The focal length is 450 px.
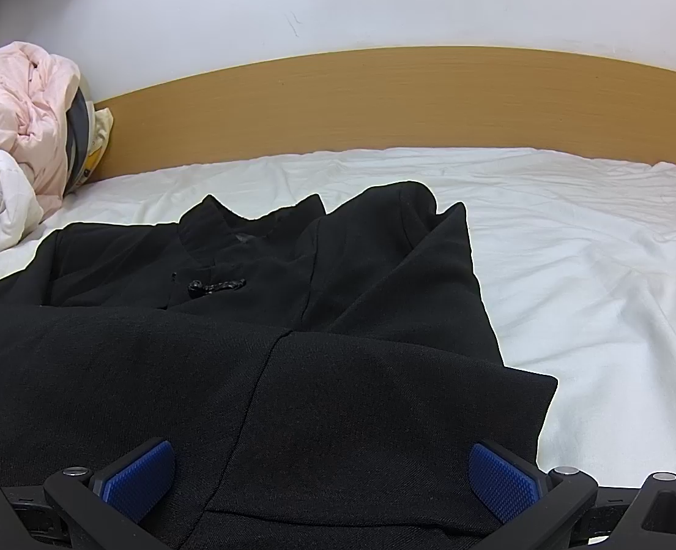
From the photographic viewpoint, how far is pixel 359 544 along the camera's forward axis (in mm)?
107

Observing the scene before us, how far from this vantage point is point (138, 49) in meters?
0.951

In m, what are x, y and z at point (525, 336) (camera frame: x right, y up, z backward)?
(0.108, -0.033, -0.247)

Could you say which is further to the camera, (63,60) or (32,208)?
(63,60)

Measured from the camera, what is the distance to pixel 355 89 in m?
0.848

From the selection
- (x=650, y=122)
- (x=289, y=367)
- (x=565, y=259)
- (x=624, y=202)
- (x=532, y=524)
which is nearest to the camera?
(x=532, y=524)

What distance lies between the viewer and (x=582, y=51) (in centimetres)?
69.3

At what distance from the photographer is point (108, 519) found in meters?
0.064

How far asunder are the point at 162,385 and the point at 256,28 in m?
0.921

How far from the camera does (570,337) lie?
0.789ft

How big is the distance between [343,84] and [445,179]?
0.357 m

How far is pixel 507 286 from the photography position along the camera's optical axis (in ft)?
1.026

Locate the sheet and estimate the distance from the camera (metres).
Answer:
[602, 240], 0.384 metres

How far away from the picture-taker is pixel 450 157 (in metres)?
0.761

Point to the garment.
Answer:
(266, 313)

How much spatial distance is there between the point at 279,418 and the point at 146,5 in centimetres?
112.6

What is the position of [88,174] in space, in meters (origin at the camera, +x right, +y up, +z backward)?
(-0.611, 0.266, -1.004)

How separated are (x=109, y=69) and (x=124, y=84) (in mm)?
71

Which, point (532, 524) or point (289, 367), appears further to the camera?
point (289, 367)
